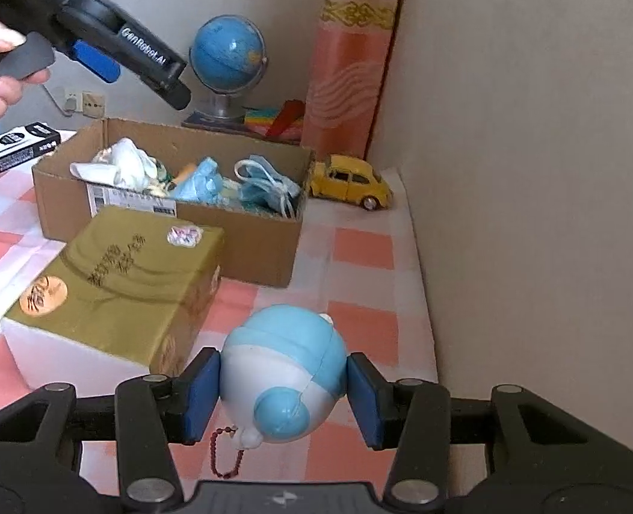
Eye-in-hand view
Query: Distance from camera: which is greater, the point at x=38, y=227 or the point at x=307, y=366?
Result: Probably the point at x=38, y=227.
Query: How far is the point at x=460, y=317 from where the picture was taken?
Result: About 301 mm from the camera.
Query: Is distance camera to the point at x=115, y=171 smaller than 800 mm?
Result: Yes
Query: Which is the closer of the two, the point at x=393, y=372 or the point at x=404, y=218?
Result: I'd say the point at x=393, y=372.
Query: The point at x=415, y=55 is how far from the camera?
Result: Somewhere near 609 mm.
